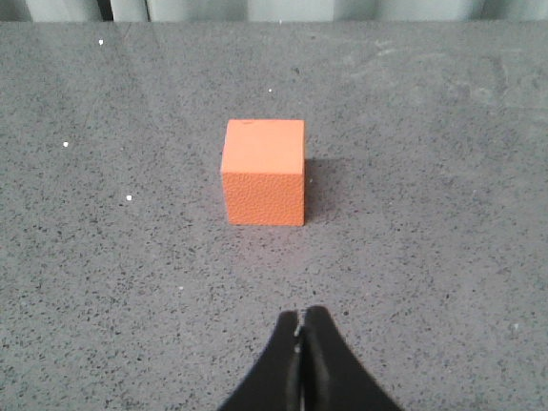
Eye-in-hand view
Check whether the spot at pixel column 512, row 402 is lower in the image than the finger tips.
Yes.
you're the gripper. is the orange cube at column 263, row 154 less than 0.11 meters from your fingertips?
No.
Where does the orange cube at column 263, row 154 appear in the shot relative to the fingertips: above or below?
Above.
